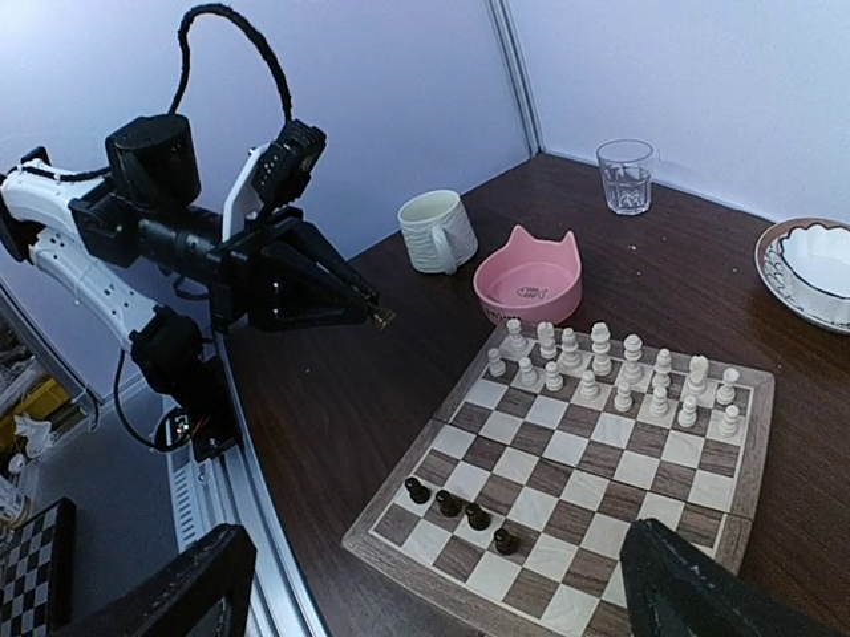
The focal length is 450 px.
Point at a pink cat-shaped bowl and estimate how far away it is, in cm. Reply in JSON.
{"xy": [526, 282], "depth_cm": 54.6}
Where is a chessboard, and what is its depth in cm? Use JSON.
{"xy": [565, 467], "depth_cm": 33.0}
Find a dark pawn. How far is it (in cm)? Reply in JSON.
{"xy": [420, 494], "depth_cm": 34.0}
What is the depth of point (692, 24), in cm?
45.4
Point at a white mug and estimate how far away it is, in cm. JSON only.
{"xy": [438, 232], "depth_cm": 57.2}
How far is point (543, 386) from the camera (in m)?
0.398
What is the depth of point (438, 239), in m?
0.569
